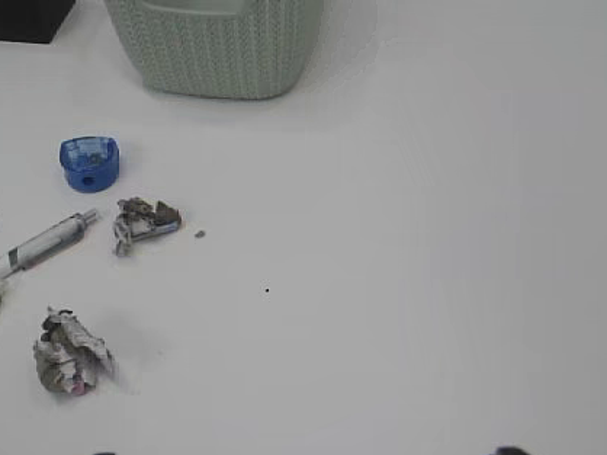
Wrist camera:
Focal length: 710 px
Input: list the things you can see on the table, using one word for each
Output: basket, sharpener, pen, paper
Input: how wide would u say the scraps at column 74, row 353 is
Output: The scraps at column 74, row 353 has a width of 4.0 cm.
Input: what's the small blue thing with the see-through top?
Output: it looks like a small pencil sharpener.
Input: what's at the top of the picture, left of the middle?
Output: a grey-green woven-look basket
